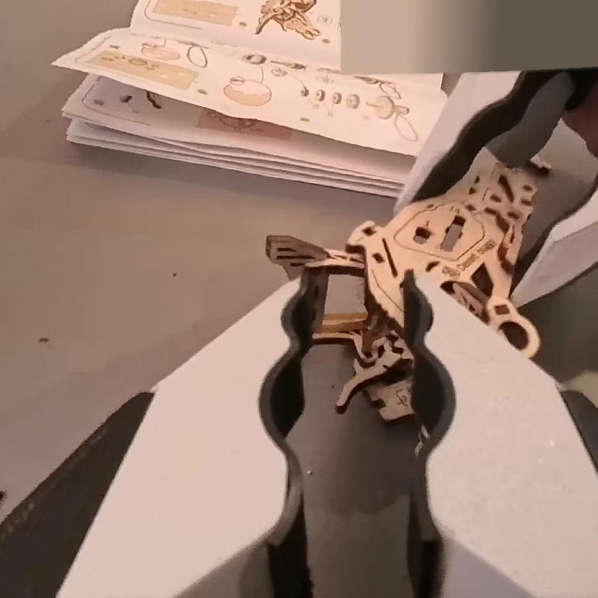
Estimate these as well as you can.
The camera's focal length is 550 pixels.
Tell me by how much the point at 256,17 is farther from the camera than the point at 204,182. 0.065 m
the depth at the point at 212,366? 0.101 m
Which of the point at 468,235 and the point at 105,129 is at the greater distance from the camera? the point at 105,129
